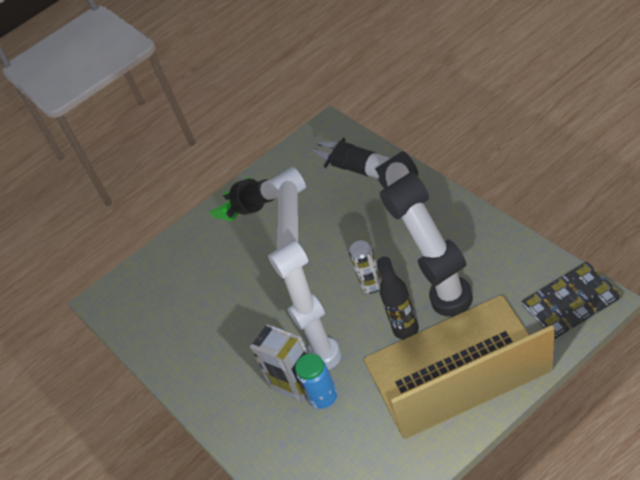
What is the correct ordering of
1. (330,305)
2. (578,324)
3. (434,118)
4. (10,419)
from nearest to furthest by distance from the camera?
(578,324) → (330,305) → (10,419) → (434,118)

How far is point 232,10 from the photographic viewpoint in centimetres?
467.4

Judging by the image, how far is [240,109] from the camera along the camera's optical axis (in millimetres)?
4223

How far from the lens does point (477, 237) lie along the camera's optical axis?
2632mm

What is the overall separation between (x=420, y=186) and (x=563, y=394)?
0.97m

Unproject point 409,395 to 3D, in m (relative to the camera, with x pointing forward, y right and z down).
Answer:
(2.130, 0.169, 0.294)

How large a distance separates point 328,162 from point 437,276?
1.655ft

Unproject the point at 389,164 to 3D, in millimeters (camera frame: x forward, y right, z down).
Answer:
(2658, 164, -178)

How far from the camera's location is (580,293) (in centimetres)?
243.0

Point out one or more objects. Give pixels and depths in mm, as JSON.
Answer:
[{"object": "bottle", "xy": [396, 301], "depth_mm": 2391}, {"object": "book", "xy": [571, 299], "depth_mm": 2425}]

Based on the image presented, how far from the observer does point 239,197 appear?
2517 mm

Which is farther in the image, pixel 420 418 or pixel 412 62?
pixel 412 62

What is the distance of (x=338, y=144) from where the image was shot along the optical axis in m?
2.76

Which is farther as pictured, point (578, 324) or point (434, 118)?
point (434, 118)

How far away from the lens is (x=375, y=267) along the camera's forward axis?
2548 millimetres

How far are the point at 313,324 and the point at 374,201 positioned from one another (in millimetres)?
513

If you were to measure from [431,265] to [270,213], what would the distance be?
0.61 meters

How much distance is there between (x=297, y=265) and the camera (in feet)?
7.24
